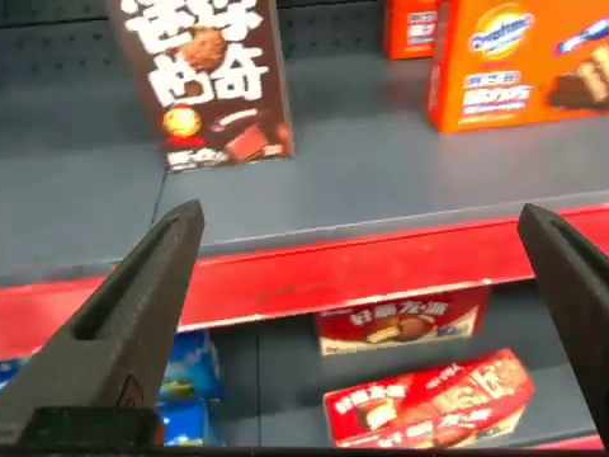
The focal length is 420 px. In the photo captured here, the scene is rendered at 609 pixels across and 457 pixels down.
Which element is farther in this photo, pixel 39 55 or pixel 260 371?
pixel 260 371

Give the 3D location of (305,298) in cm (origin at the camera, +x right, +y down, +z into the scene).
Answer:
(0.1, 4.2, 25.0)

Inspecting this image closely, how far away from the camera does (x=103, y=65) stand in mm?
460

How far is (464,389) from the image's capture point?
471 mm

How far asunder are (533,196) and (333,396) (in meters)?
0.360

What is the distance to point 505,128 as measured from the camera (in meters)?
0.311

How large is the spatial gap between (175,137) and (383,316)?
0.416 metres

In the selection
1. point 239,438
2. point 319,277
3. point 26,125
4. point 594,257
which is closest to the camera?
point 594,257

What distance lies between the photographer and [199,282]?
0.802 ft

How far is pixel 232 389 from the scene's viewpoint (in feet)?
2.061

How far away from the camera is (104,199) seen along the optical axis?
287 millimetres

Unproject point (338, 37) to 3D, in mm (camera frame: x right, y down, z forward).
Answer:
(40, -223, 485)

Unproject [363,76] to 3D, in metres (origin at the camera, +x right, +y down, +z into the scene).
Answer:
(0.060, -0.152, 0.416)

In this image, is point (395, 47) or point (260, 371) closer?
point (395, 47)

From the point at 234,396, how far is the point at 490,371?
36.0cm

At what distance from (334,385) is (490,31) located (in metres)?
0.506

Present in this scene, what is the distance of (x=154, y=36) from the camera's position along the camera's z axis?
0.256 meters

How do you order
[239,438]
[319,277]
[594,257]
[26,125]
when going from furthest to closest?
1. [239,438]
2. [26,125]
3. [319,277]
4. [594,257]

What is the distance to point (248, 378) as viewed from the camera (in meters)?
0.636

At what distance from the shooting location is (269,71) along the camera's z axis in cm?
27.2

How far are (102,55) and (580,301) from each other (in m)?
0.500

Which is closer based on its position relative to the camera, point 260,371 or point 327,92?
point 327,92

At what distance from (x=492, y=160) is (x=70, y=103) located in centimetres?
38.4
